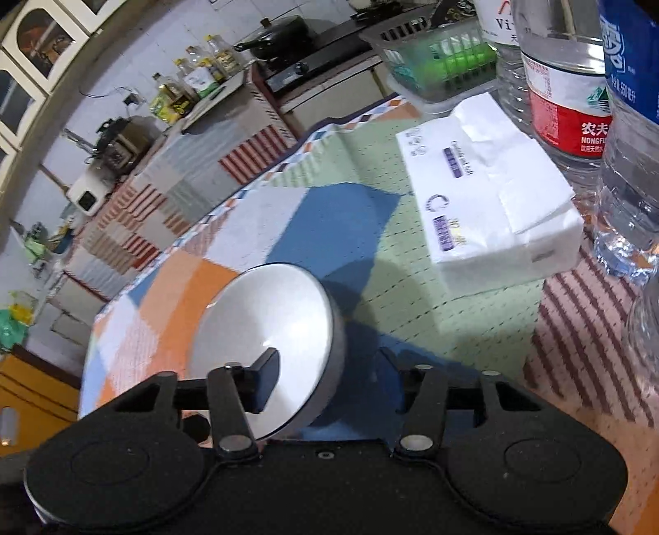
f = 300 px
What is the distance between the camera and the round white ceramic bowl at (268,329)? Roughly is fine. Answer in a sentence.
The camera is separated from the round white ceramic bowl at (268,329) by 189 millimeters.
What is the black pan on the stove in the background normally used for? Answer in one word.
Cooking
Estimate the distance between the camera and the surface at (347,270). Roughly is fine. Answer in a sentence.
The surface at (347,270) sits 235 millimeters from the camera.
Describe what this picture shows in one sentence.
A black gripper reaches toward a white bowl on a colourful patchwork-patterned tablecloth, with a pack of tissues, plastic bottles and a basket nearby and a kitchen counter in the background.
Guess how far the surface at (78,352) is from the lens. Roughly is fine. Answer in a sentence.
The surface at (78,352) lies at roughly 1743 millimeters from the camera.
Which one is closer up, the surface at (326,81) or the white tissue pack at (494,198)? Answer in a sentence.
Of the white tissue pack at (494,198) and the surface at (326,81), the one nearer the lens is the white tissue pack at (494,198).
